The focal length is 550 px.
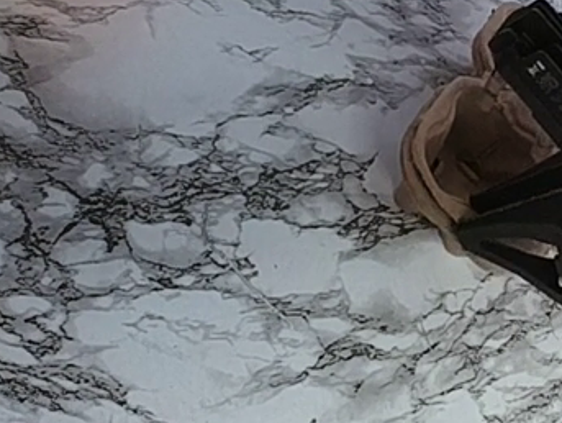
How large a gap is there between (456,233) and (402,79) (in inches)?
5.45

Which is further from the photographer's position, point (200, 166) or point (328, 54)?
point (328, 54)

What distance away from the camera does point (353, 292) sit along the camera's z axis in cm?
29.7

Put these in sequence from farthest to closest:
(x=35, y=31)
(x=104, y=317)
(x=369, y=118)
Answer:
(x=369, y=118) → (x=35, y=31) → (x=104, y=317)

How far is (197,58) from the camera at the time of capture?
30.9 cm

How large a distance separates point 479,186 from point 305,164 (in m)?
0.117

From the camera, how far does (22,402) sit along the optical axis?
0.725 feet

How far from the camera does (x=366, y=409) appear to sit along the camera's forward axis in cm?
27.7

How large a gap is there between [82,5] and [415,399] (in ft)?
0.953

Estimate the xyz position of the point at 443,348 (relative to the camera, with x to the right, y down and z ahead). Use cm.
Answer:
(9.2, 8.0, 30.5)

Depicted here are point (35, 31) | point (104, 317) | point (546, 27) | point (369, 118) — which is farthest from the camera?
point (369, 118)

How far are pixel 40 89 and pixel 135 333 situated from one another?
13.4 centimetres

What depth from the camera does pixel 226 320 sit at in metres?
0.268

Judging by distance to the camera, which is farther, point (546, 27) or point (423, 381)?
point (423, 381)

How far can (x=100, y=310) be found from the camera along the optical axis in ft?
0.813

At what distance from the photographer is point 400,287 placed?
12.15 inches

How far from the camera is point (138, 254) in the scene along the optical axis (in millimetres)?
262

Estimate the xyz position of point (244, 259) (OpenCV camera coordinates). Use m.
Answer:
(-0.018, 0.025, 0.281)

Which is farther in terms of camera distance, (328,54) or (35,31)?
(328,54)

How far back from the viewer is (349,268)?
0.301 m

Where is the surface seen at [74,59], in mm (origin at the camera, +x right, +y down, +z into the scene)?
(-114, -80, 281)

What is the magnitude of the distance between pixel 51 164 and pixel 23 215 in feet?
0.096
